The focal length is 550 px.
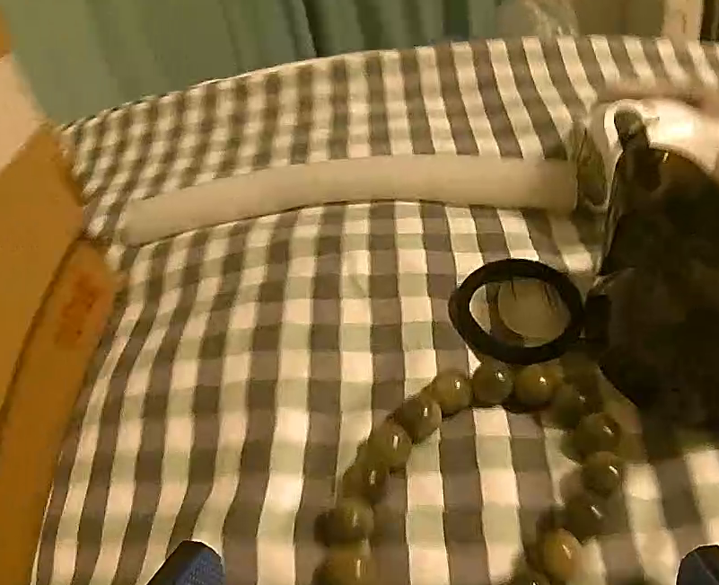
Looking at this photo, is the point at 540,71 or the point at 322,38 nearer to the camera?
the point at 540,71

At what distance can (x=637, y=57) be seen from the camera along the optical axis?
250 mm

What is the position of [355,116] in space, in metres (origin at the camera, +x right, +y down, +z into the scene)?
(-0.004, -0.085, 0.258)

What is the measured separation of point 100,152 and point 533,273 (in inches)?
10.18

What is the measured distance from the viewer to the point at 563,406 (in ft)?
0.429

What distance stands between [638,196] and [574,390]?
52 millimetres

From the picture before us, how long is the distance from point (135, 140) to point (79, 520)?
22.1 centimetres

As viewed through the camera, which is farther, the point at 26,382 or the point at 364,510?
the point at 26,382

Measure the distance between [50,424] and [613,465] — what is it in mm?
171

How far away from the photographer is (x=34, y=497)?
14.6cm

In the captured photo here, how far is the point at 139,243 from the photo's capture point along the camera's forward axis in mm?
227

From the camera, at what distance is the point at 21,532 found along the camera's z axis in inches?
5.34

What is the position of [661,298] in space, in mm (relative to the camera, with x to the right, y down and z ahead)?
(66, 0, 110)

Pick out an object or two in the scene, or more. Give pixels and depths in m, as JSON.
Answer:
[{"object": "dark pouch", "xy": [705, 305], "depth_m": 0.100}]

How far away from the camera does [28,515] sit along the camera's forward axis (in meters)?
0.141

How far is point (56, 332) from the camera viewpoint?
17.0cm

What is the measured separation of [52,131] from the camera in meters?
0.169

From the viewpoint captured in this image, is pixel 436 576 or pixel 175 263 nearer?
pixel 436 576
